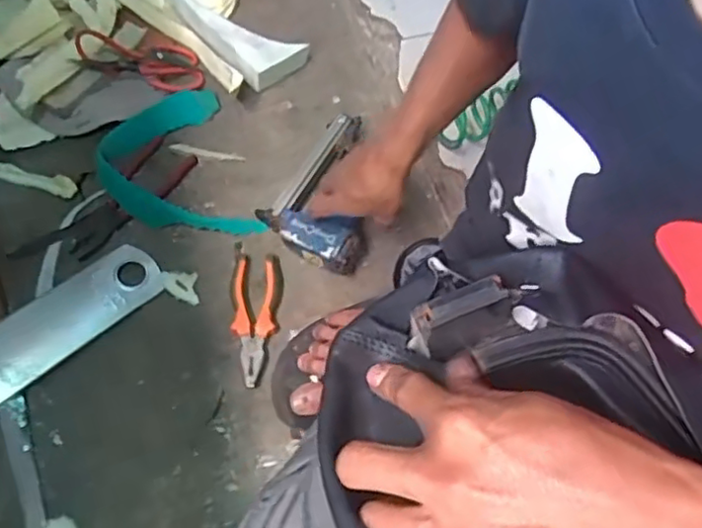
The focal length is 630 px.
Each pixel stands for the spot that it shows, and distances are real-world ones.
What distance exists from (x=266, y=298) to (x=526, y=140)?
46.2 centimetres

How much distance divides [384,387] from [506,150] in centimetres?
15.1

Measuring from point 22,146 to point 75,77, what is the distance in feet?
0.37

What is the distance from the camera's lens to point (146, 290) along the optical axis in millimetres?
742

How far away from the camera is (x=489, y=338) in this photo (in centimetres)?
36.6

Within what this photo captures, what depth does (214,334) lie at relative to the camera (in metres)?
0.74

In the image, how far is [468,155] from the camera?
85.8cm

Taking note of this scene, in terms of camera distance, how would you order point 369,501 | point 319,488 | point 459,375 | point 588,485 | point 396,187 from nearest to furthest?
point 588,485
point 369,501
point 459,375
point 319,488
point 396,187

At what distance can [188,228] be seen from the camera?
2.553 ft

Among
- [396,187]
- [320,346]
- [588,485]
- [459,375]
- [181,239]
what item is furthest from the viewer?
[181,239]

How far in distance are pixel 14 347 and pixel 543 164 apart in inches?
23.63

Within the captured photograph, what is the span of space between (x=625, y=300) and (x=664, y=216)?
0.10 metres

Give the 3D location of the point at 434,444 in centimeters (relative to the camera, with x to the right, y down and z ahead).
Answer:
(3.6, 7.8, 27.4)

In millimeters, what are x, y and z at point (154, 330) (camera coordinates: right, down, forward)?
(-226, 77, 728)

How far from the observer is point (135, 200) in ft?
2.56

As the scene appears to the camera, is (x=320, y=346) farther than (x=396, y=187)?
Yes

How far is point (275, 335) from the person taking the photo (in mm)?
739

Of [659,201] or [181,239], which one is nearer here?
[659,201]

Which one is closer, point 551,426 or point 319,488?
point 551,426

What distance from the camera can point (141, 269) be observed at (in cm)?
74.9

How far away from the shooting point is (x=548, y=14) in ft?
0.91

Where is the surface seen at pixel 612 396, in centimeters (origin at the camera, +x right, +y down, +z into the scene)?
(14.7, 7.5, 35.7)

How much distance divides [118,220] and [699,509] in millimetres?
696
